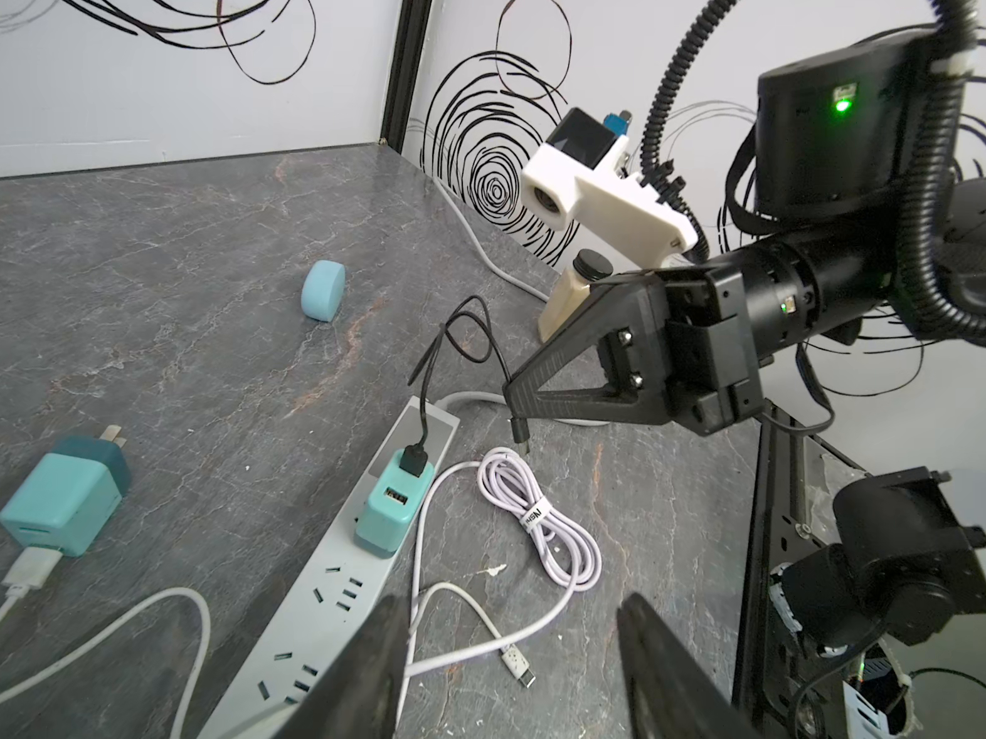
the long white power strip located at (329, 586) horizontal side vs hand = left
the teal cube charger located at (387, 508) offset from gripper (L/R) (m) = left by 0.064
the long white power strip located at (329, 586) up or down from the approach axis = down
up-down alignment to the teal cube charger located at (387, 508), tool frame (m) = down by 0.074
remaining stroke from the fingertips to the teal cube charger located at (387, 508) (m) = 0.104
